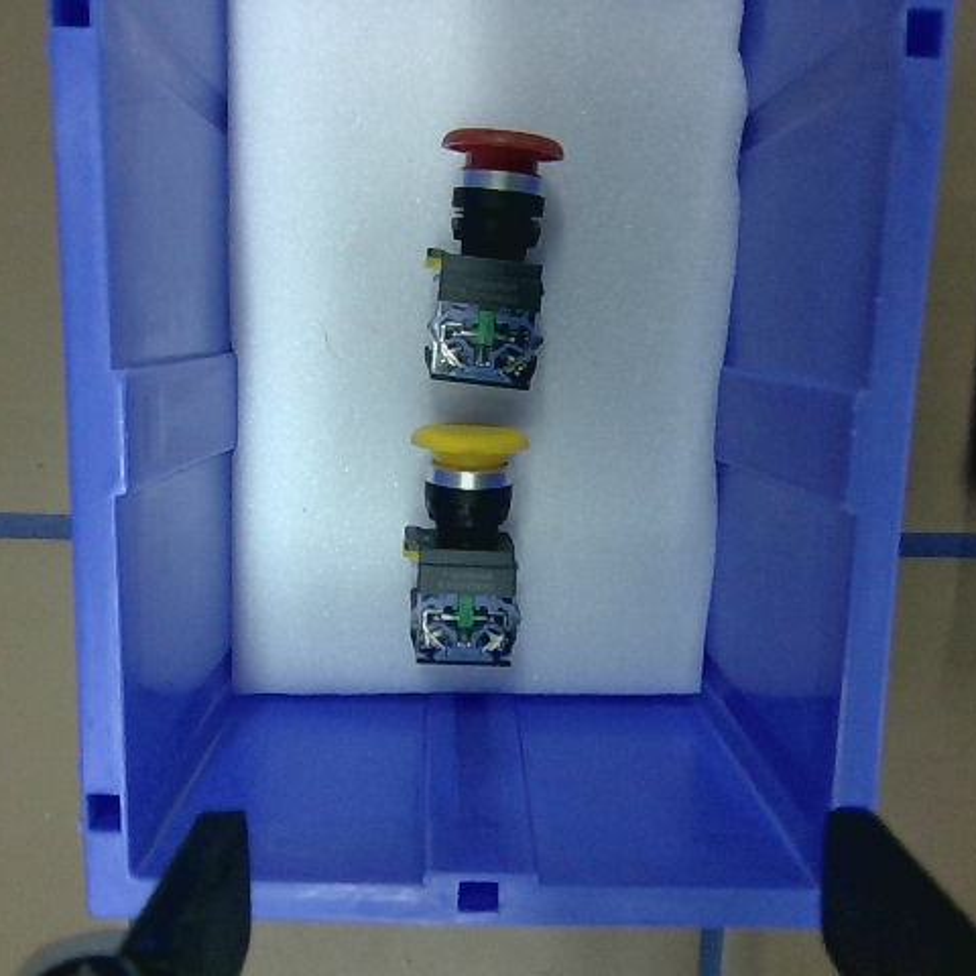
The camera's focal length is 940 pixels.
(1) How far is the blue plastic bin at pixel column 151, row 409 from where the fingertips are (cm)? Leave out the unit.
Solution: 15.5
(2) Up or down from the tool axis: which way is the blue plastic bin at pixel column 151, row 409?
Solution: up
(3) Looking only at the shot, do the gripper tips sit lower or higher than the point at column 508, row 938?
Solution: higher
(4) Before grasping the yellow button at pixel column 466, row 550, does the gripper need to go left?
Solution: yes
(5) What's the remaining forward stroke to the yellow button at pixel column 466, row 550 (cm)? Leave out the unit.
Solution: 15.1
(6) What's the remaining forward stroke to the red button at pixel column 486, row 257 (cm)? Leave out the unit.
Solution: 14.4
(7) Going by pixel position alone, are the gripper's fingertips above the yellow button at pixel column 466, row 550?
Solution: no
